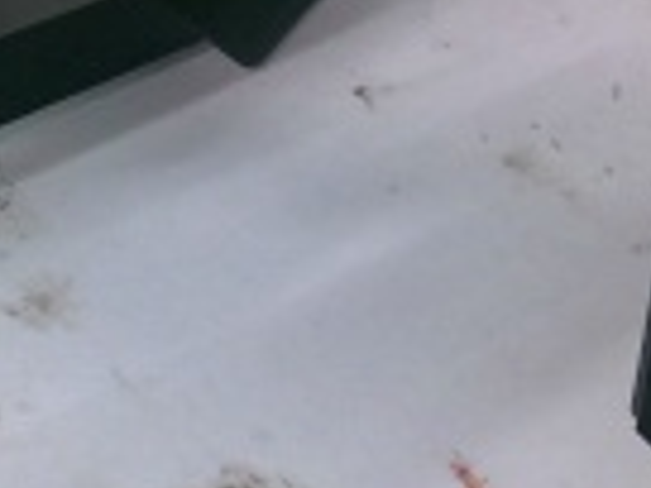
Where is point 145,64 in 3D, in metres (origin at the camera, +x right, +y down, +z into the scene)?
(-0.057, -0.057, 0.324)

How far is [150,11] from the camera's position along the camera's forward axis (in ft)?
1.021

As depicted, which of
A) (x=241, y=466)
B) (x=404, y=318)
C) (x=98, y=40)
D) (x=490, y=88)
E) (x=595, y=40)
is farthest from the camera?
(x=595, y=40)

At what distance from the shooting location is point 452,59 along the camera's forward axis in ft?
1.125

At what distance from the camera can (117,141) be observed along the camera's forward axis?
0.296m

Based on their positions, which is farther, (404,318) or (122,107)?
(122,107)

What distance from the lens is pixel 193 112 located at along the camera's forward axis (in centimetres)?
30.9

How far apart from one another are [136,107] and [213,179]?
40 mm

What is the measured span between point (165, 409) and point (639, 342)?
0.116 m

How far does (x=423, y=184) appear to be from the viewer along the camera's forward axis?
0.297 metres

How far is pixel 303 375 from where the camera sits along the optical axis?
24.3cm

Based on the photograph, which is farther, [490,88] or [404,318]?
[490,88]

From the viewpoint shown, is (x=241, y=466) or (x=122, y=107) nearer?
(x=241, y=466)

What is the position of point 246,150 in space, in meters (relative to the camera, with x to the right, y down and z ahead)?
(-0.023, -0.027, 0.299)

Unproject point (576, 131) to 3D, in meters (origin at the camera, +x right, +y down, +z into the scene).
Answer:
(0.073, -0.033, 0.323)

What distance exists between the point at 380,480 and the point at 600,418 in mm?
55

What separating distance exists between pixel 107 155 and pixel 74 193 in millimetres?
19

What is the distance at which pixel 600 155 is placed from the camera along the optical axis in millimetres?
315

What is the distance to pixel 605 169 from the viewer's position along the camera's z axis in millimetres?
311

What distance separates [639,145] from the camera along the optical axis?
0.321 m

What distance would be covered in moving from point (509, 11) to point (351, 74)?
0.232ft

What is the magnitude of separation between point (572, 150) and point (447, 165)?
38 mm

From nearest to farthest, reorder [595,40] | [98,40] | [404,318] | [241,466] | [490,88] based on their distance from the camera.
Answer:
1. [241,466]
2. [404,318]
3. [98,40]
4. [490,88]
5. [595,40]
